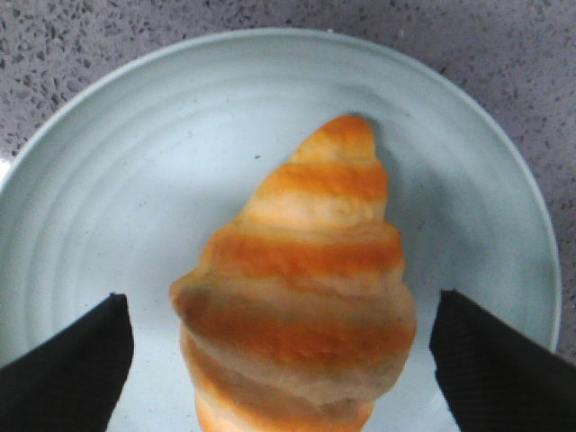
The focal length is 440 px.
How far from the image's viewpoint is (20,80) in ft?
0.485

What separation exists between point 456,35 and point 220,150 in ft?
0.324

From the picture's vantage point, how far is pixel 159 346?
0.556 ft

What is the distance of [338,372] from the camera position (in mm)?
134

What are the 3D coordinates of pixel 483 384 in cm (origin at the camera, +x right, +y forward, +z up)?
(4.0, 9.2, -3.7)

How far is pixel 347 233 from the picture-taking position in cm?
13.6

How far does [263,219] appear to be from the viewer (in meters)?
0.138

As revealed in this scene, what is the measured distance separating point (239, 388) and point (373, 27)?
131mm

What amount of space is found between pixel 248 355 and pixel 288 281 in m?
0.024

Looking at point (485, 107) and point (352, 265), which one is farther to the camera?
point (485, 107)

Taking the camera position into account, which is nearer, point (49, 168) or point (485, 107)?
point (49, 168)

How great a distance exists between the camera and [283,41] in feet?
0.443

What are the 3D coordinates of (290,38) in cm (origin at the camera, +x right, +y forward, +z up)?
(0.0, 13.4, 5.1)

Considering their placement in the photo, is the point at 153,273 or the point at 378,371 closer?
the point at 378,371

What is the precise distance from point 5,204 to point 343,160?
4.20 inches

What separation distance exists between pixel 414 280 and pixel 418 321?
0.056 feet

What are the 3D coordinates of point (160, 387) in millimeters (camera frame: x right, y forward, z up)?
(-50, 171, -70)

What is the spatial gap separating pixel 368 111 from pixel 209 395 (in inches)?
4.25

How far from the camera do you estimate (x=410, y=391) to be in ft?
0.579

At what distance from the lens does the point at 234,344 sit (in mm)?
129

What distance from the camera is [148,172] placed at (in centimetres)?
15.6
